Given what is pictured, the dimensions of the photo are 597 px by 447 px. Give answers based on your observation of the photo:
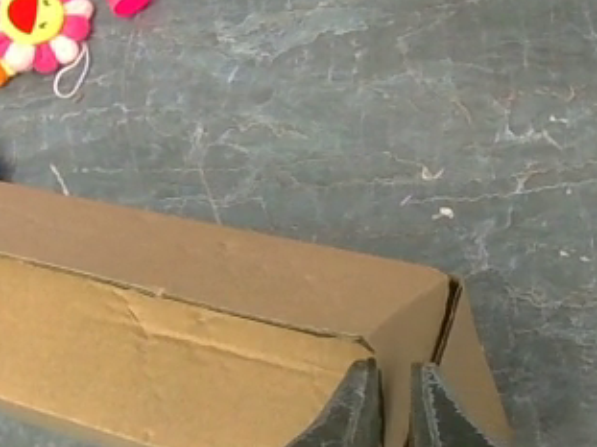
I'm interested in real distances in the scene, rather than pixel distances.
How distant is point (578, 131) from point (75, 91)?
315 millimetres

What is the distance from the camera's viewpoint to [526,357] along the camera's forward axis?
34.3cm

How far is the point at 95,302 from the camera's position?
0.209 metres

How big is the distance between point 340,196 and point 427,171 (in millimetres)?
49

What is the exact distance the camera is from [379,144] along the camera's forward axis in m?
0.414

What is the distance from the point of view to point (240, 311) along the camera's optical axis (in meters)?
0.174

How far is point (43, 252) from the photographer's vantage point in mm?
212

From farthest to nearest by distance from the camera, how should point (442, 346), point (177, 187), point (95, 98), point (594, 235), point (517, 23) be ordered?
point (95, 98) > point (177, 187) > point (517, 23) > point (594, 235) > point (442, 346)

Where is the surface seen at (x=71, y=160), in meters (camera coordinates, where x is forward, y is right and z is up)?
(0.488, -0.137, 0.038)

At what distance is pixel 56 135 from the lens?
0.500m

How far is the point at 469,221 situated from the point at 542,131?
0.061 metres

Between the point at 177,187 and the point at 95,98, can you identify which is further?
the point at 95,98

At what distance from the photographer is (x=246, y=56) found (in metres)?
0.469

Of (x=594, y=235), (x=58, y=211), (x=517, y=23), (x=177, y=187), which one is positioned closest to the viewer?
(x=58, y=211)

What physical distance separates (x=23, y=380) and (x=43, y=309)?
20mm

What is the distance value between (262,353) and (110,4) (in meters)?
0.379

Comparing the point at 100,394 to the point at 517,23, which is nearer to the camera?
the point at 100,394

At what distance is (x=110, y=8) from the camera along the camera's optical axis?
0.523 m

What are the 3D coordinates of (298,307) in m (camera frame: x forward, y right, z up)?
(0.174, 0.000, -0.020)

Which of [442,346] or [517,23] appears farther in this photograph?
[517,23]

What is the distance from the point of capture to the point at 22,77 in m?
0.529

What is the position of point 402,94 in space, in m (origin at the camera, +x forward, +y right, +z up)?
(0.420, 0.058, 0.071)

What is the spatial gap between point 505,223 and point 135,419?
233 millimetres
